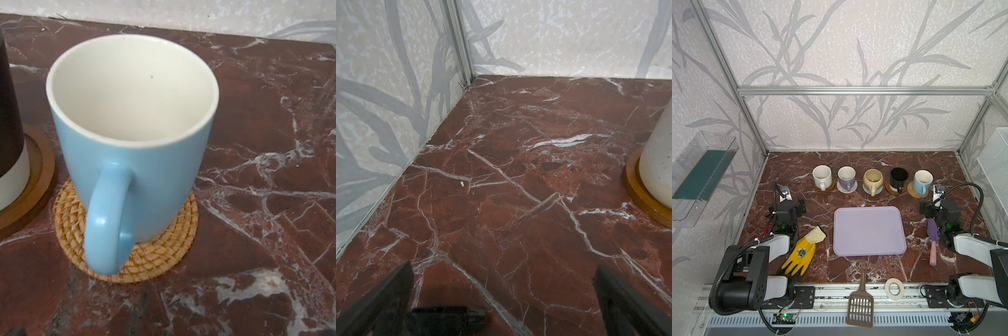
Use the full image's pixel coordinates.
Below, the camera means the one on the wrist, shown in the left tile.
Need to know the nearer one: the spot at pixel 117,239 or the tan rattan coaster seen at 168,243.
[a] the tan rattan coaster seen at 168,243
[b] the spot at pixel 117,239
[b]

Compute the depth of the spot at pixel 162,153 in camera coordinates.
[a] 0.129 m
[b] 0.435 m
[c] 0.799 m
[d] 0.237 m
[a]

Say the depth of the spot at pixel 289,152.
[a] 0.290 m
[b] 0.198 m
[a]

